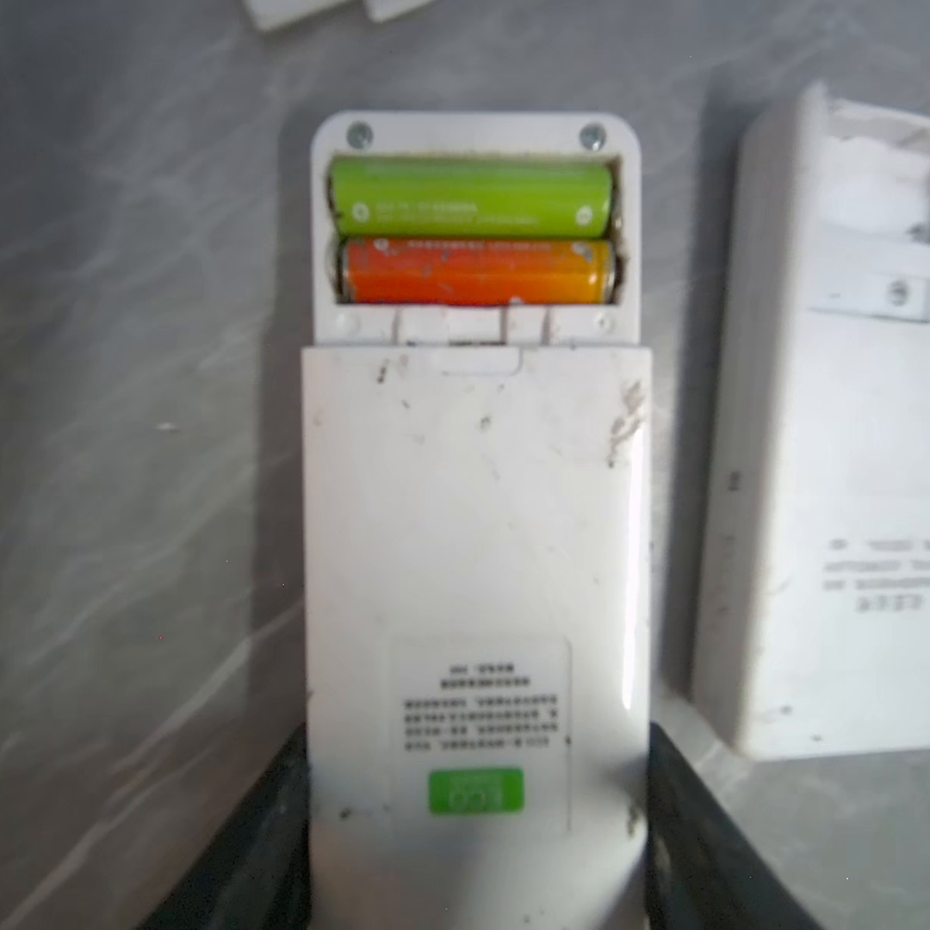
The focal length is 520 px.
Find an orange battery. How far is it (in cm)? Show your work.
Position in the image: (460, 273)
Edges: (340, 270), (614, 274)
Span in pixels = sqrt((614 - 340)^2 + (274 - 270)^2) = 274 px
Actual span ≈ 4.2 cm
Depth = focal length * actual span / span in pixels = 520 * 4.2 / 274 = 8.0 cm
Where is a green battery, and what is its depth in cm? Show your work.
Position in the image: (470, 198)
Edges: (330, 195), (612, 201)
Span in pixels = sqrt((612 - 330)^2 + (201 - 195)^2) = 282 px
Actual span ≈ 4.3 cm
Depth = focal length * actual span / span in pixels = 520 * 4.3 / 282 = 7.9 cm
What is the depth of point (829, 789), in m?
0.13
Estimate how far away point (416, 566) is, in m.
0.08
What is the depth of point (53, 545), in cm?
9.0
